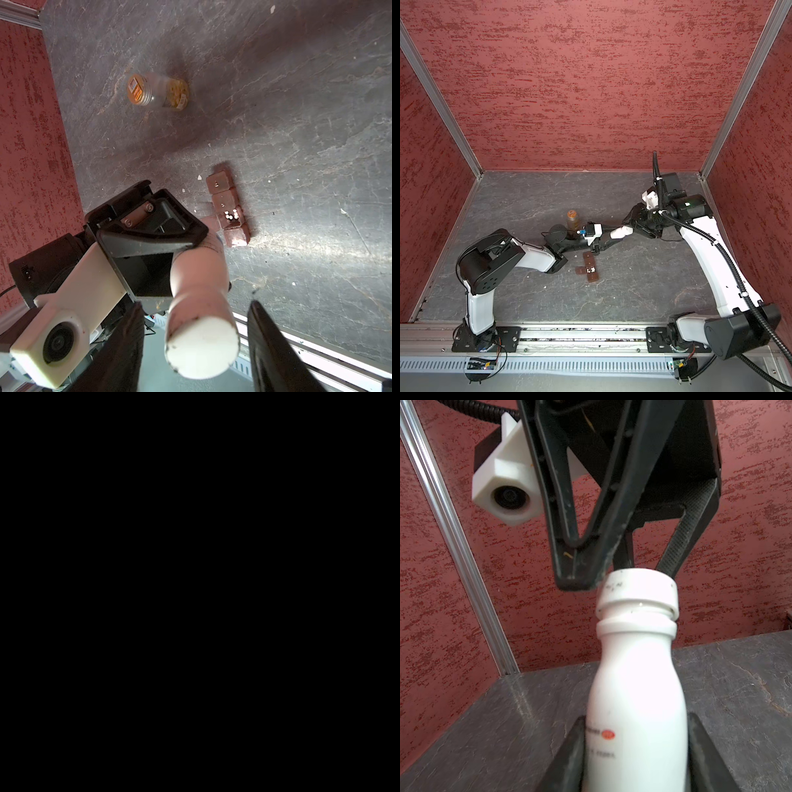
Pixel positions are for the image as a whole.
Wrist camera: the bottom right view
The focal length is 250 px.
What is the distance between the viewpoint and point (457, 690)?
636 mm

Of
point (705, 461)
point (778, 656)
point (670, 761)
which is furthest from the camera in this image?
point (778, 656)

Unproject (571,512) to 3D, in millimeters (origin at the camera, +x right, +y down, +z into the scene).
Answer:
(-8, -28, 94)

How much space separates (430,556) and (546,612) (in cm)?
27.8

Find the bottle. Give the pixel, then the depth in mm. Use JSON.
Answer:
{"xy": [637, 685], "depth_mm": 77}

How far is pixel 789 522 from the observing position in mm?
458

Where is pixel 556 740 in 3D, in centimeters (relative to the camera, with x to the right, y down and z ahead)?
(-5.8, 21.1, 42.5)

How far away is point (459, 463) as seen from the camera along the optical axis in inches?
24.93

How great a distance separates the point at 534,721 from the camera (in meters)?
0.488

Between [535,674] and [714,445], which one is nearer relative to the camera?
[714,445]

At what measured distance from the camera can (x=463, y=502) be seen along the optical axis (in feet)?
2.173

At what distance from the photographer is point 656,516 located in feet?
0.458

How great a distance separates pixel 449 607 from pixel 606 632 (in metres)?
0.658

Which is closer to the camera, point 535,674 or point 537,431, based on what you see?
point 537,431

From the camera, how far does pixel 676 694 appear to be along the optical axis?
0.262 feet

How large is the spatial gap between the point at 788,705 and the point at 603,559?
0.380m

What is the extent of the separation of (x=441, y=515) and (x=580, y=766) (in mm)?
712

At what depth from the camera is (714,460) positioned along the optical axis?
0.369 feet
